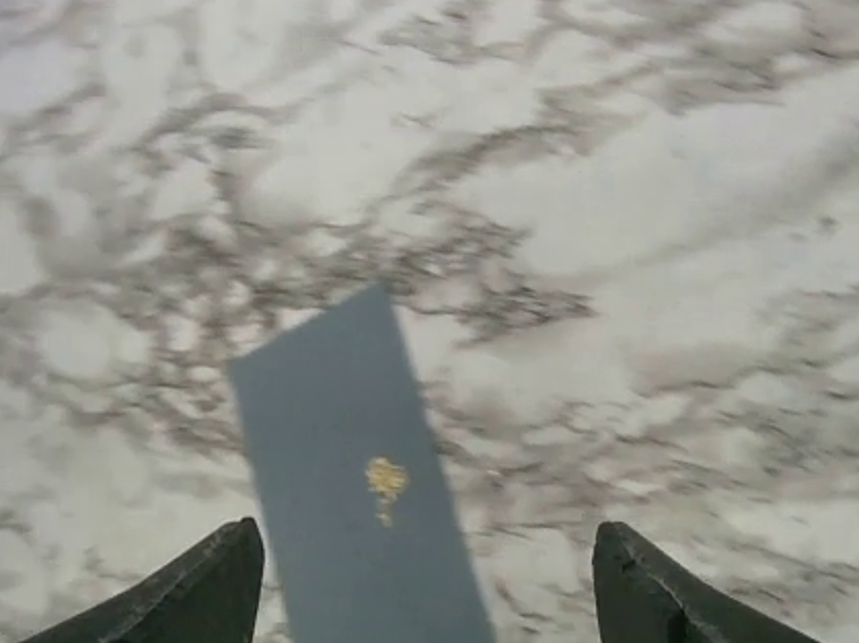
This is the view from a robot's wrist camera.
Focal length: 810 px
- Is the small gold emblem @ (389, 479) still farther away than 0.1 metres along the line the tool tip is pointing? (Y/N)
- Y
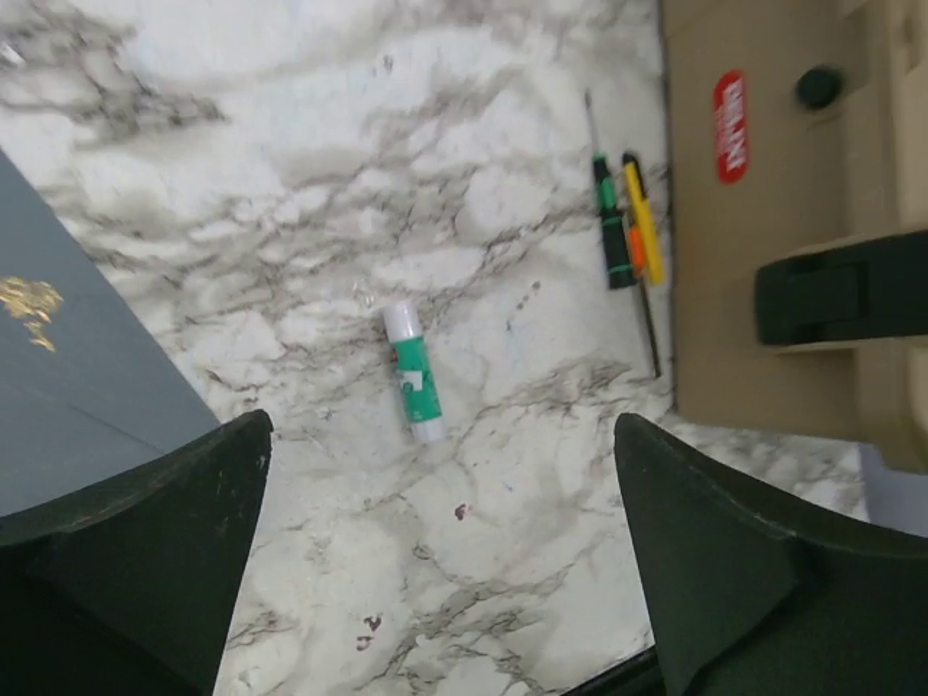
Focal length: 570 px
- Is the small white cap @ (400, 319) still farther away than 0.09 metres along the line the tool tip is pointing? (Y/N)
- Y
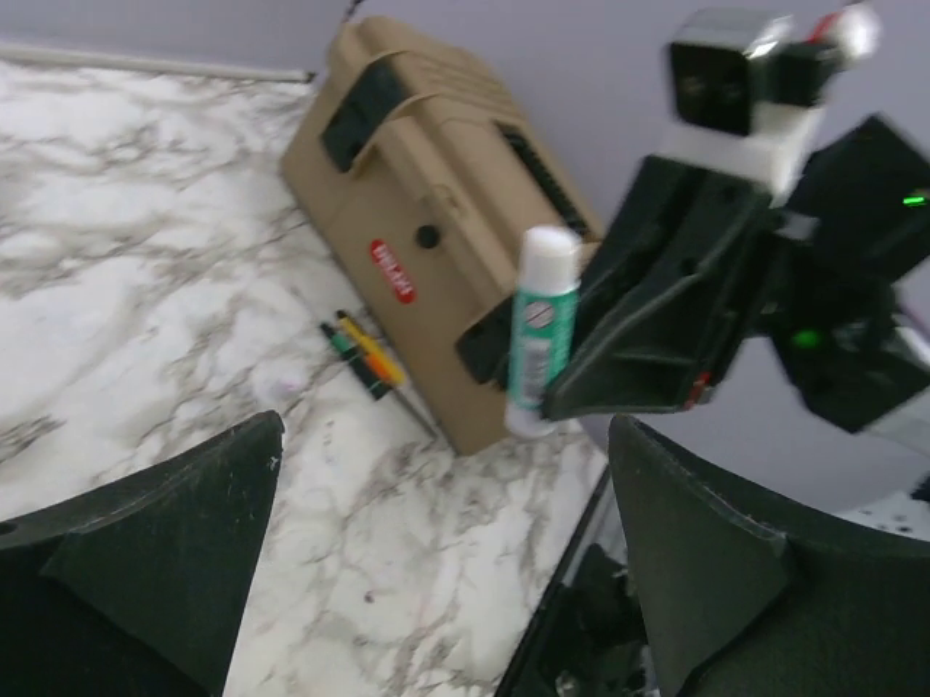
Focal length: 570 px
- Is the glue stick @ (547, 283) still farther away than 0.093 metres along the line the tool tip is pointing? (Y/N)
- N
